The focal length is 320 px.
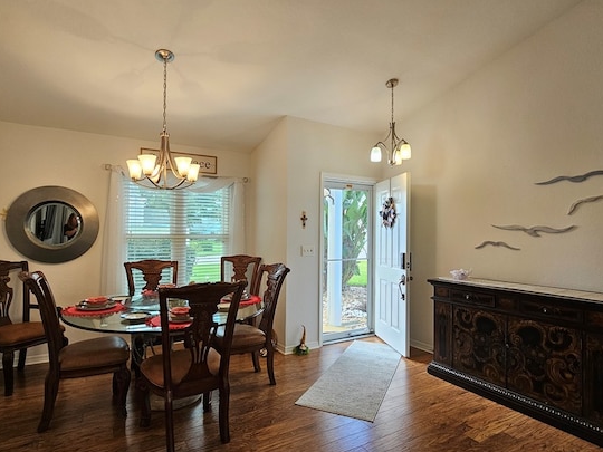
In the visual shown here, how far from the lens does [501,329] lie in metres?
2.60

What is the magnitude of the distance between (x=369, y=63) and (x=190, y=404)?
3284 mm

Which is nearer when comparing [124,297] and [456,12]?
[456,12]

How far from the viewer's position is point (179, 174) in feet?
8.40

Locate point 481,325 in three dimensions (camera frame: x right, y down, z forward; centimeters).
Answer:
(154, 85, 275)

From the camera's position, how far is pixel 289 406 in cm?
247

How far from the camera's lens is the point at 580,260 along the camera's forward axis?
2.49 m

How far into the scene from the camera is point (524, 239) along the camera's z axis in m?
2.86

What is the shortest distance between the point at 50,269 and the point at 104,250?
531mm

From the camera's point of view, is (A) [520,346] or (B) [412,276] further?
(B) [412,276]

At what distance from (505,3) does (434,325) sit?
272 cm

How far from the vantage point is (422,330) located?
151 inches

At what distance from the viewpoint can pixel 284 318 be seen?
3644 mm

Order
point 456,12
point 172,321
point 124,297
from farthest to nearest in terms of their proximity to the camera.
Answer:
1. point 124,297
2. point 456,12
3. point 172,321

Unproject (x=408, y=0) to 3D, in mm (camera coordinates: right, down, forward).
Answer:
(750, -1589, 2294)

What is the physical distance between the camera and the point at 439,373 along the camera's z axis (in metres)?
3.02

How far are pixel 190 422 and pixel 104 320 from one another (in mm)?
943

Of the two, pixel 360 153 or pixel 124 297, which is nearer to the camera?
pixel 124 297

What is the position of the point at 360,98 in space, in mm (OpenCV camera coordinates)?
(634, -1382, 3512)

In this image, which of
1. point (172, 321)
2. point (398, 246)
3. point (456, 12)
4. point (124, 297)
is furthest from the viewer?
point (398, 246)

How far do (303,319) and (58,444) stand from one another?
237 centimetres

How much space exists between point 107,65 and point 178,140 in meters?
1.48

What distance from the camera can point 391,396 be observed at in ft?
8.76
